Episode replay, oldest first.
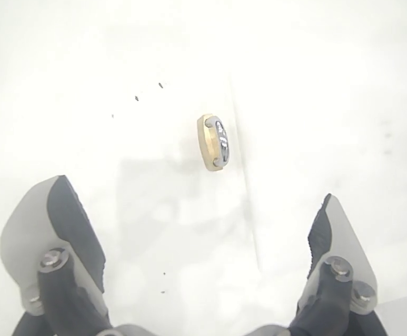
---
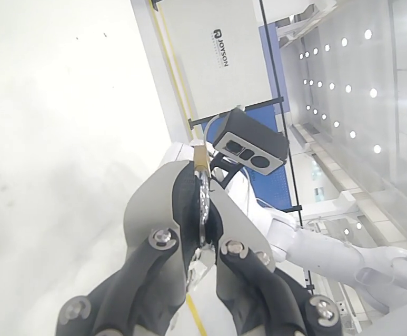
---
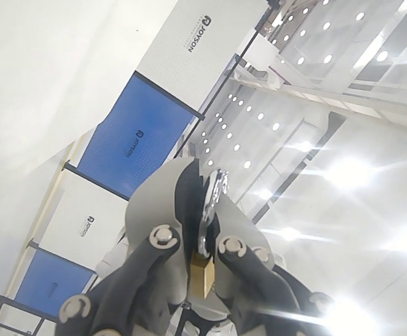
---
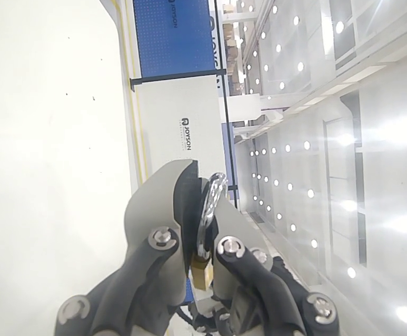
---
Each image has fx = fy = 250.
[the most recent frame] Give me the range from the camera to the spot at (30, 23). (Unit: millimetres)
The image puts the spot at (30, 23) at a depth of 320mm.
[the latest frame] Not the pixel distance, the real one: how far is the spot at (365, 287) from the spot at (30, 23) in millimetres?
Taking depth into account, the spot at (365, 287) and the spot at (30, 23) are 6346mm apart.
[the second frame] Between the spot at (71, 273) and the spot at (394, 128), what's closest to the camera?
Of the spot at (71, 273) and the spot at (394, 128), the shallower in depth is the spot at (71, 273).
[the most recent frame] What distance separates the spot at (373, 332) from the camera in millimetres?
By my estimate, the spot at (373, 332) is 4512mm from the camera.
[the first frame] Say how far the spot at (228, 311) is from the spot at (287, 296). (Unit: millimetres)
As the crow flies, the spot at (228, 311) to the spot at (287, 296) is 63mm.
